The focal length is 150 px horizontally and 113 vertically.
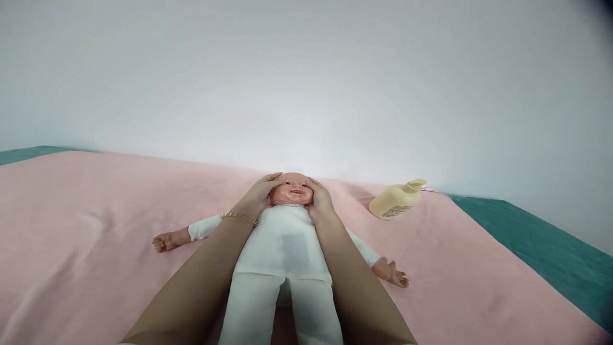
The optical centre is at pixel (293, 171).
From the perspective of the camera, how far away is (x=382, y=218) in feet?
1.363

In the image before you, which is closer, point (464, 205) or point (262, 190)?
point (262, 190)

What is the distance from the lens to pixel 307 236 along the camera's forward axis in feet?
0.904

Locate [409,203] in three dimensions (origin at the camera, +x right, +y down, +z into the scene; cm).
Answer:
(26.9, 9.8, 35.1)

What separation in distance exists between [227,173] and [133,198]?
22.6cm

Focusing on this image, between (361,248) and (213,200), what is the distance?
1.198ft

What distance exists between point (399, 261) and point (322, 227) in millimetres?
196

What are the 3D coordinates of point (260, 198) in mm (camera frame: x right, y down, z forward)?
(-65, 70, 300)

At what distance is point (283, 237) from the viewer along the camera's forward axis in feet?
0.847

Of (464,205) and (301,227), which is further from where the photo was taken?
(464,205)

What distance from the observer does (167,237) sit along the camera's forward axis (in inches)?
10.74

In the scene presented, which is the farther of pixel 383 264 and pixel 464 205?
pixel 464 205

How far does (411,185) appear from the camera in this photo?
33.5 centimetres

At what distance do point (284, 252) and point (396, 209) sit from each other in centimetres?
30.1

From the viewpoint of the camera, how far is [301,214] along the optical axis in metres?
0.313

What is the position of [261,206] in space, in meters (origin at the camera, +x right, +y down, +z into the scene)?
(-0.065, 0.095, 0.311)

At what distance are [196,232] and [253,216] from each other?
108 millimetres

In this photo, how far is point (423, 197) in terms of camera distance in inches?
21.60

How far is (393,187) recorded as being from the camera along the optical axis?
0.364 meters

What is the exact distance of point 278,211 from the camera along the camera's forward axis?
310mm

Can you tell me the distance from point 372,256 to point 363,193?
10.27 inches
